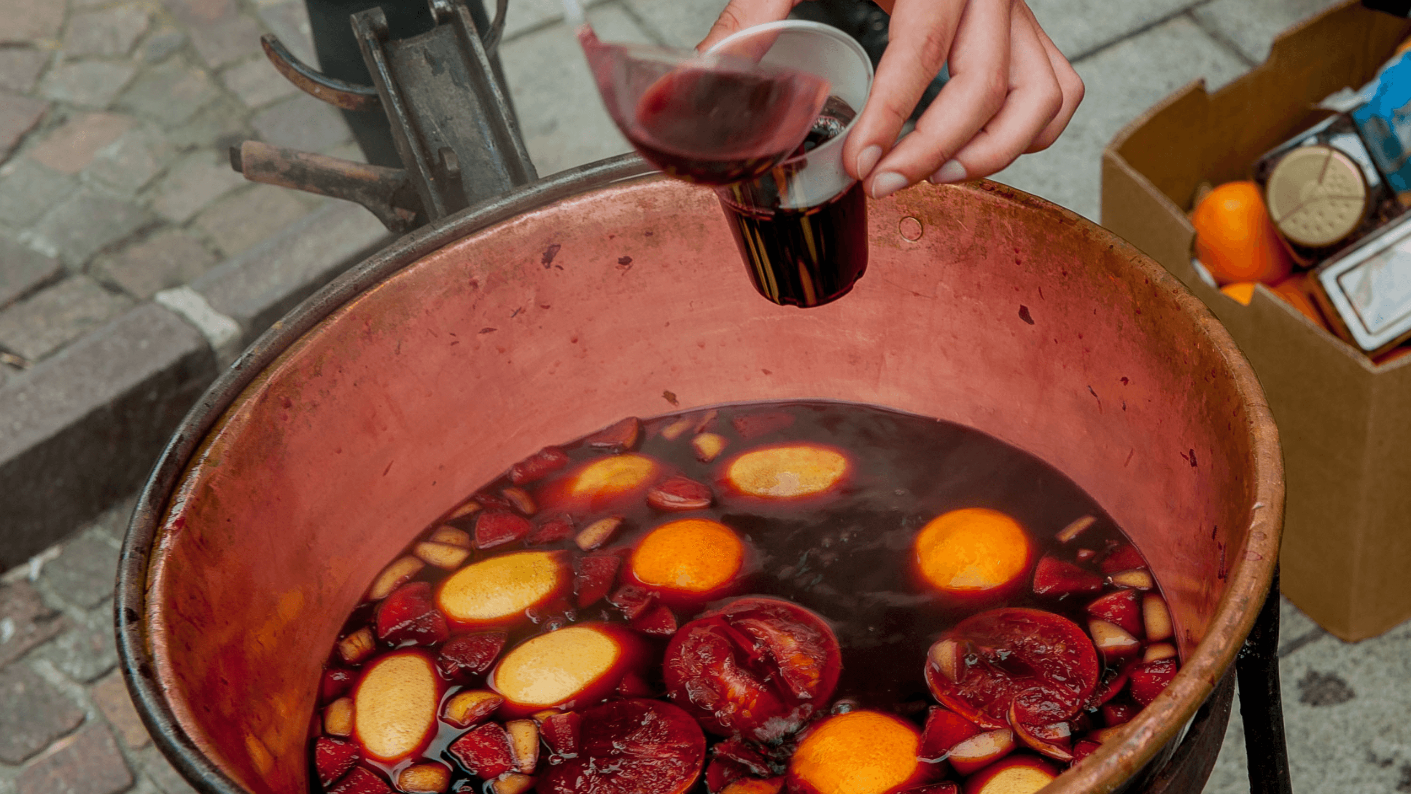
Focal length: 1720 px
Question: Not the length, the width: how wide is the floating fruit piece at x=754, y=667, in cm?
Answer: 7.8 cm

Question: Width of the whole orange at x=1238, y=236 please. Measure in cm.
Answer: 7.2 cm

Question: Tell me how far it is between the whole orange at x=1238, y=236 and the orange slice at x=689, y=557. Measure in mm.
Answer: 517 mm

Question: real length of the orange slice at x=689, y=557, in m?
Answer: 0.054 m

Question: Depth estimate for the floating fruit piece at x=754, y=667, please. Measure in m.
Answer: 0.753 m

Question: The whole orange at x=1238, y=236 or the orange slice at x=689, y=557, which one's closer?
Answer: The orange slice

